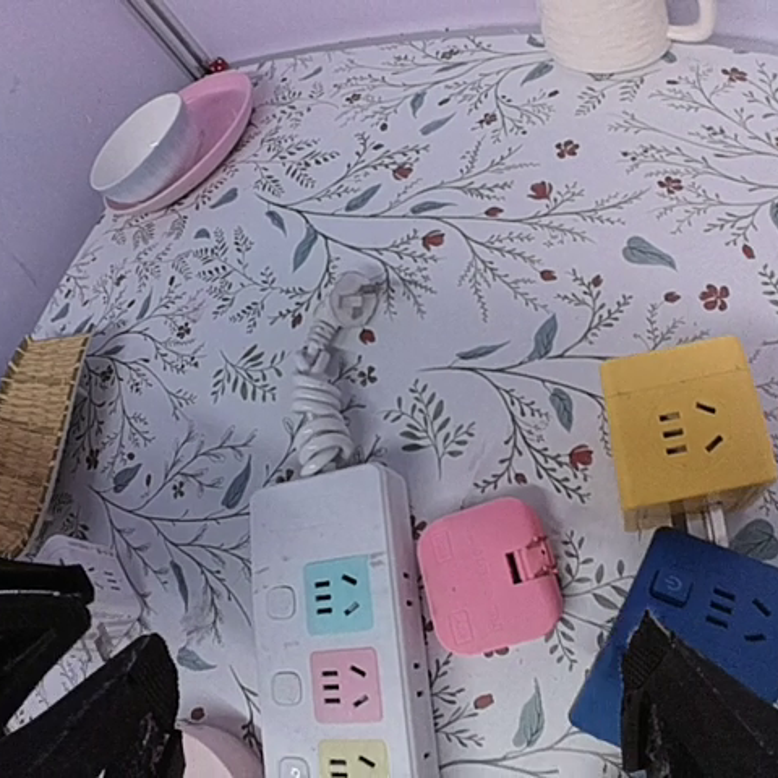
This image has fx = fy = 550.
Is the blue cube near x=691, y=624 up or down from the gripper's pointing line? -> down
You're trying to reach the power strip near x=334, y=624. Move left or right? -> left
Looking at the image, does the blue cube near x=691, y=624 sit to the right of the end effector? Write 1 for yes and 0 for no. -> 1
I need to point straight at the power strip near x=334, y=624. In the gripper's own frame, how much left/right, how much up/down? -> 0.027 m left, 0.107 m down
